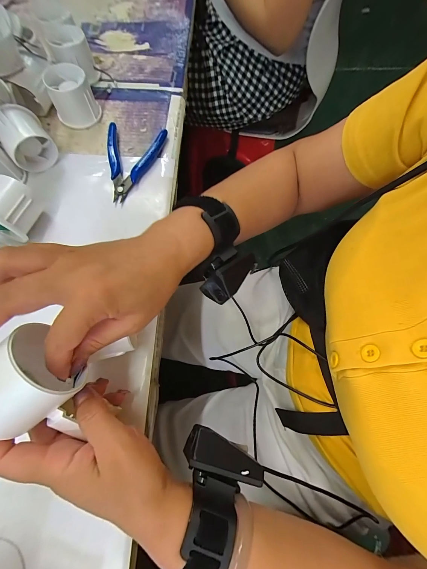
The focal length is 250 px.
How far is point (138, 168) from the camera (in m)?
0.32
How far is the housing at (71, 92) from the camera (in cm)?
34.2
